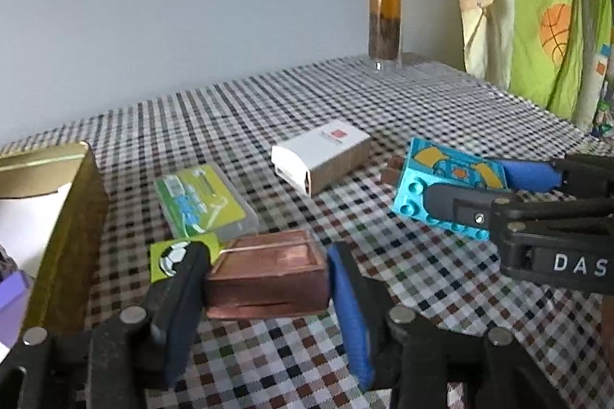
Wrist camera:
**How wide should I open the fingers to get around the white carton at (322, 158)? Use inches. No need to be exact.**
approx. 2 inches

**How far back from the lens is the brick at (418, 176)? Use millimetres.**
approx. 161 millimetres

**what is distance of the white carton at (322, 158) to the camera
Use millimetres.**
approx. 248 millimetres

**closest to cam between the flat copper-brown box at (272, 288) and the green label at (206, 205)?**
the flat copper-brown box

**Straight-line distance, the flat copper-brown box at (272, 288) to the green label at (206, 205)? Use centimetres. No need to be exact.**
approx. 11 centimetres

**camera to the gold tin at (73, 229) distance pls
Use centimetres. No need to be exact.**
approx. 18 centimetres

